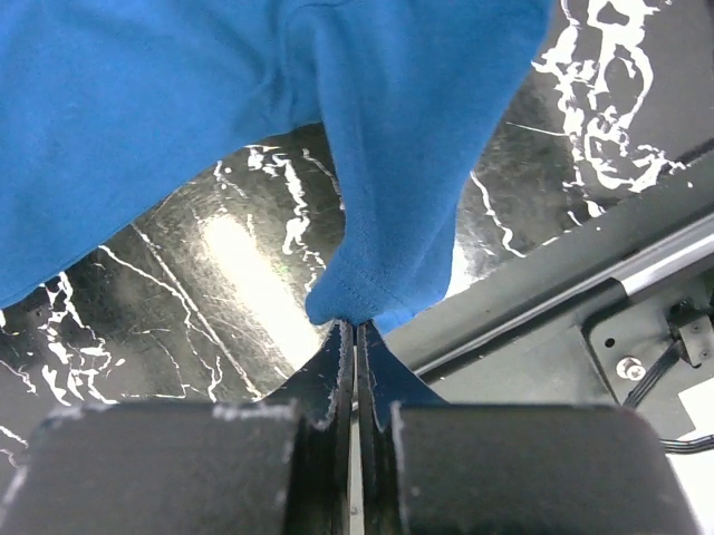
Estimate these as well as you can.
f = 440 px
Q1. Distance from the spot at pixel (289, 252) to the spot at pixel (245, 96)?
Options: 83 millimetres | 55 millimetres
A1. 83 millimetres

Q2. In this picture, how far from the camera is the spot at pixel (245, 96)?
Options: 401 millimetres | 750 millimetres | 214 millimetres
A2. 214 millimetres

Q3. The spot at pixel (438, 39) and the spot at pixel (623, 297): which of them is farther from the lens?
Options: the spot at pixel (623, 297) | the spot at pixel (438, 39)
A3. the spot at pixel (623, 297)

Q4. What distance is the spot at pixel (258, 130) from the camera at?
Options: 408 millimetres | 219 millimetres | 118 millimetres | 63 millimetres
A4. 219 millimetres

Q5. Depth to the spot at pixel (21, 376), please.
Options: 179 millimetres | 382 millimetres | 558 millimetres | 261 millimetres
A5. 261 millimetres

